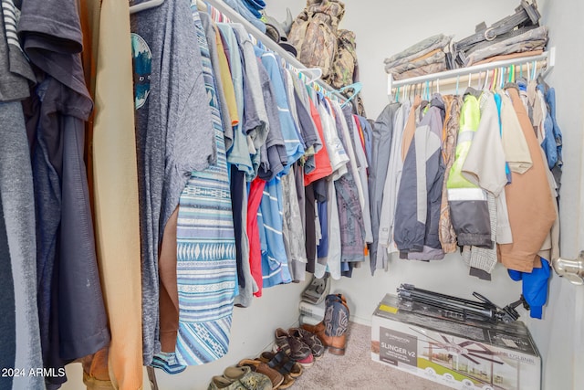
Q1. Quick sanity check: the tan jacket at column 527, row 203 more than 2000 mm out from the camera?
A1. nope

Q2. Depth order question: does the spot at column 232, row 142 come after the gray jacket at column 422, row 188 going away from the camera?
A2. nope

Q3. Figure out whether the spot at column 530, row 226 or the sneaker on floor at column 293, row 348 is nearer the camera.
A3. the spot at column 530, row 226

Q4. Could you check if the brown boot at column 332, row 324 is closer to the camera than 3000 mm?
A4. yep

Q5. In this picture, how far from the camera is the spot at column 19, row 237? A rough figure will do.
A5. around 516 mm

